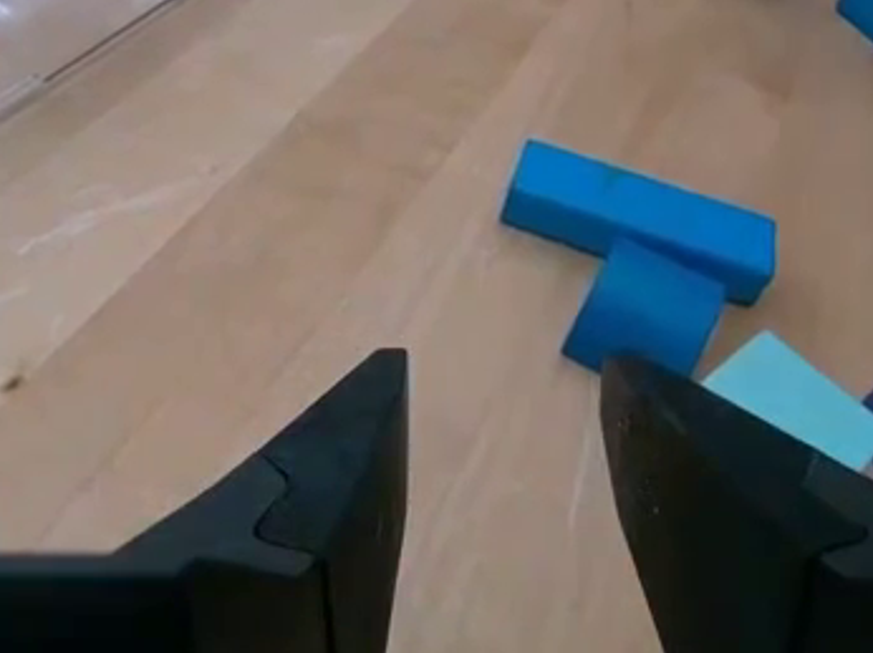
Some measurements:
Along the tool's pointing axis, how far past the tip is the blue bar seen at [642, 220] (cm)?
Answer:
11.7 centimetres
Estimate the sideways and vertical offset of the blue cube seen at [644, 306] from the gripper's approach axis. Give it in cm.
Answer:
Right by 4.3 centimetres, down by 2.4 centimetres
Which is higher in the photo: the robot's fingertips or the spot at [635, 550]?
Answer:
The robot's fingertips
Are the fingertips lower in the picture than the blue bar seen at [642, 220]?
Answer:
Yes
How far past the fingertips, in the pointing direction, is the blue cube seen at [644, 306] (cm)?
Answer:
8.6 centimetres
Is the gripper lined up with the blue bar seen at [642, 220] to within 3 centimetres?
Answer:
No
